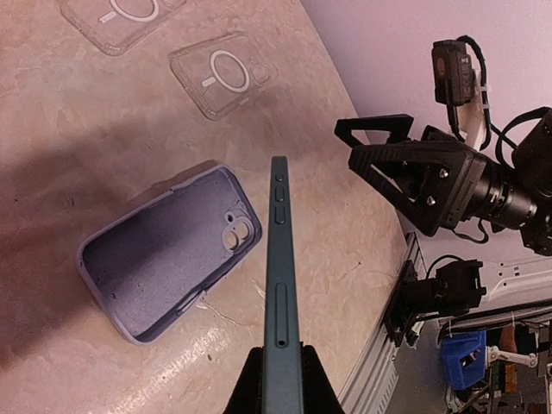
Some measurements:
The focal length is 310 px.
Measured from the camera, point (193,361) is 7.6 inches away.
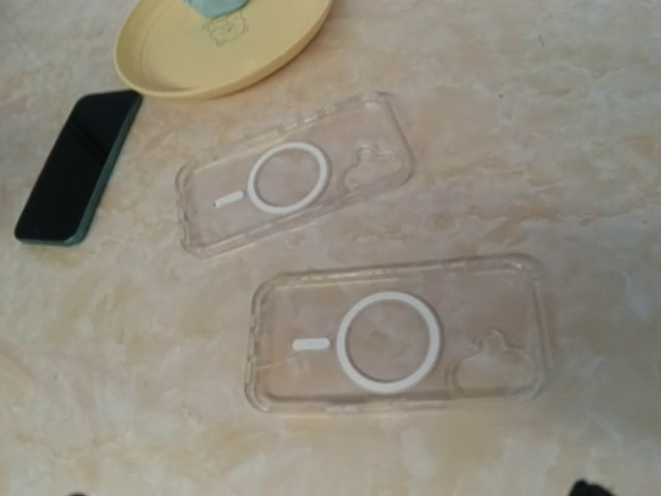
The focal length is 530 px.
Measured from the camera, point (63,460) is 11.5 inches away.
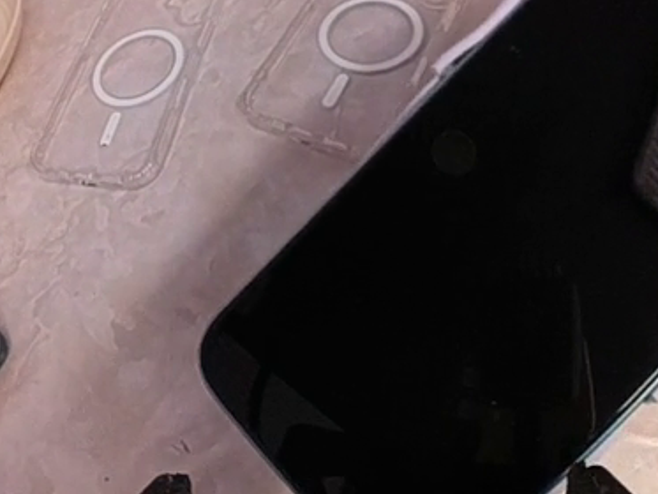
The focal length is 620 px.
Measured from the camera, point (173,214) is 11.0 inches away.
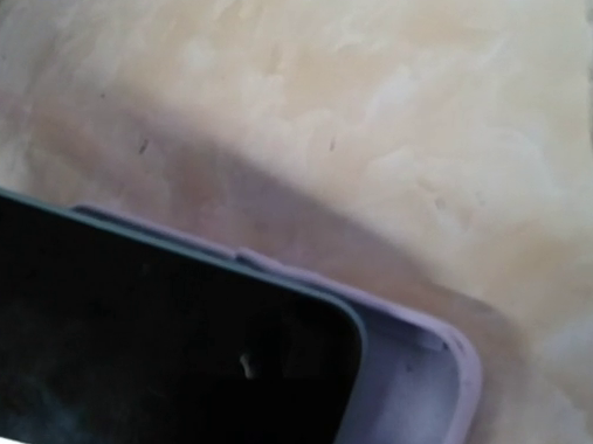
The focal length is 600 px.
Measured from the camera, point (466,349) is 5.3 inches away.
